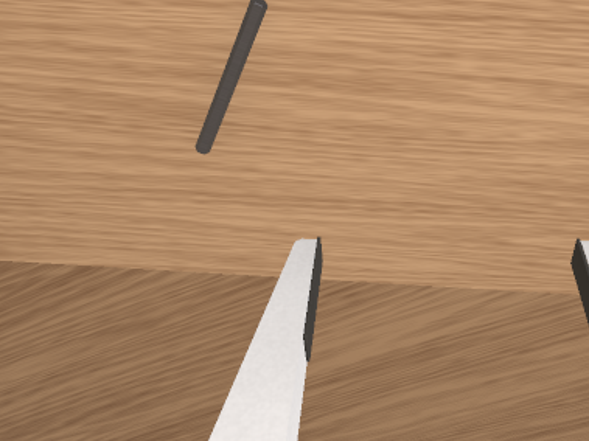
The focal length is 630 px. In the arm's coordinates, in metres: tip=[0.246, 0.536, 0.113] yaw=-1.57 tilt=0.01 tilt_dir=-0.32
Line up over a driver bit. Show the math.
Driver bit: at (232, 73)
Spot straight below the gripper: (425, 15)
Error right in the image ≈ -0.066 m
Error up in the image ≈ -0.019 m
Image right, in the arm's axes = (cos(yaw), sin(yaw)) = (cos(-1.57), sin(-1.57)) = (0.001, -1.000)
Image up, in the arm's axes = (-sin(yaw), cos(yaw)) = (1.000, 0.001)
Move = error right × image right + error up × image up = -0.066 × (0.001, -1.000) + (-0.019) × (1.000, 0.001) = (-0.019, 0.066) m
Goal = tip + move = (0.246, 0.536) + (-0.019, 0.066) = (0.227, 0.602) m
Distance to move = √((-0.019)² + 0.066²) = 0.069 m
Already lined up (within 0.02 m)? 0.069 ≥ 0.02, so no
